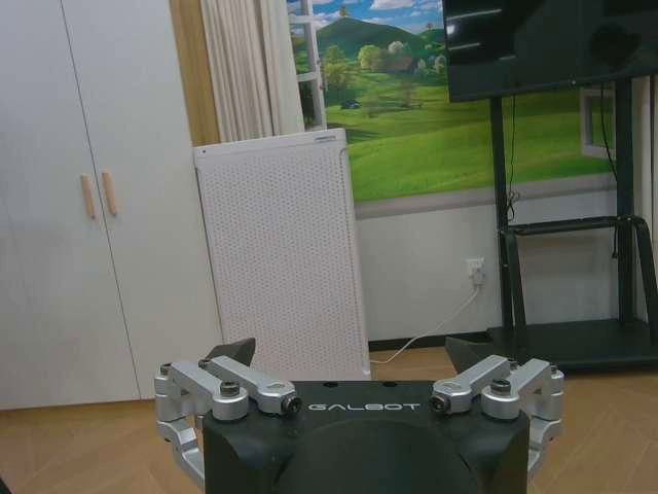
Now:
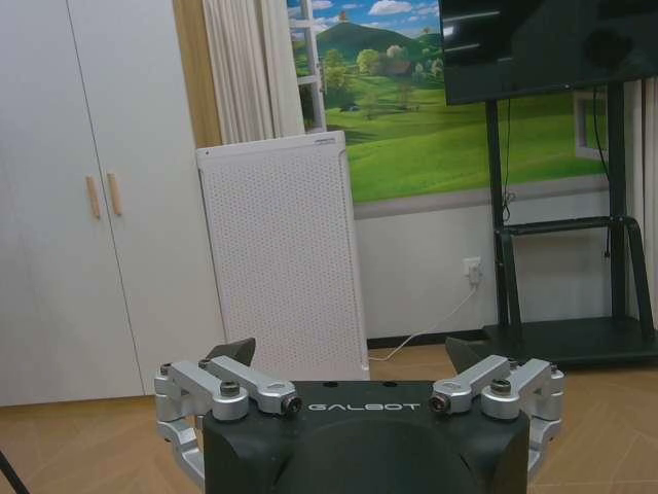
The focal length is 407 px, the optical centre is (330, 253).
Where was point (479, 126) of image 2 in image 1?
[483, 123]
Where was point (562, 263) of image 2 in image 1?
[568, 264]
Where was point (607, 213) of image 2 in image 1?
[614, 213]
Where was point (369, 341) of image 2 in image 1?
[370, 343]
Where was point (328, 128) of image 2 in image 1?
[328, 126]
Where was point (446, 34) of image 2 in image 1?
[449, 32]
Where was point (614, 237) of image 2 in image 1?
[621, 237]
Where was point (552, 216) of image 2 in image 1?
[558, 216]
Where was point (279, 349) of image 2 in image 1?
[278, 352]
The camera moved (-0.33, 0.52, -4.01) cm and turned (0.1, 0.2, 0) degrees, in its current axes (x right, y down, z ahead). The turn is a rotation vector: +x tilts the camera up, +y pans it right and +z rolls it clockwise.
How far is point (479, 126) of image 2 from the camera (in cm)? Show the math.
Same point in image 1: (483, 123)
Lens distortion: small
Corrected for the turn = (483, 123) rotated by (-0.1, -0.2, 0) degrees = (481, 124)
Shift in x = 481 - 479 = 2 px, too small to triangulate
Depth ≈ 191.6 cm
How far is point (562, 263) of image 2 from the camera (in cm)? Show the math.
Same point in image 1: (568, 264)
Lens distortion: small
Corrected for the turn = (568, 264) rotated by (-0.1, -0.2, 0) degrees = (566, 265)
Shift in x = 566 - 562 = 4 px, too small to triangulate
Depth ≈ 199.8 cm
